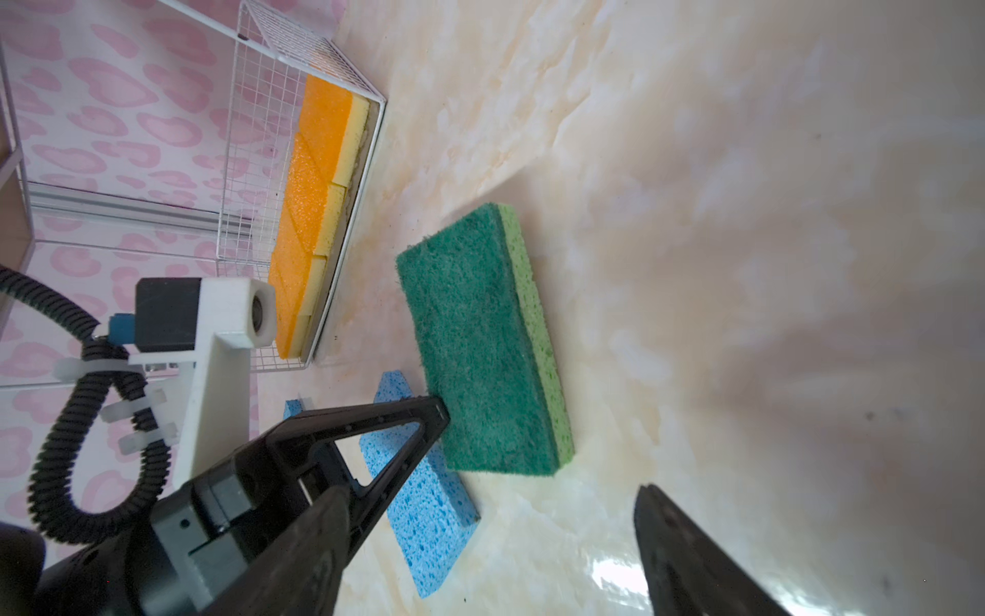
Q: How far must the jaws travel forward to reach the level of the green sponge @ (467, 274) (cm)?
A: 9.4 cm.
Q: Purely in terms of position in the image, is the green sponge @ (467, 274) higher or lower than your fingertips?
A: Higher.
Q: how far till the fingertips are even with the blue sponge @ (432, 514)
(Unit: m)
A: 0.074 m.
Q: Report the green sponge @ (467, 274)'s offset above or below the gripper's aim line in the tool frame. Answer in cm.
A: 2.7 cm up.
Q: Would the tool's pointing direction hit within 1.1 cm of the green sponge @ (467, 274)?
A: No.
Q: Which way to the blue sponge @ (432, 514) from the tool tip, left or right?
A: Left.
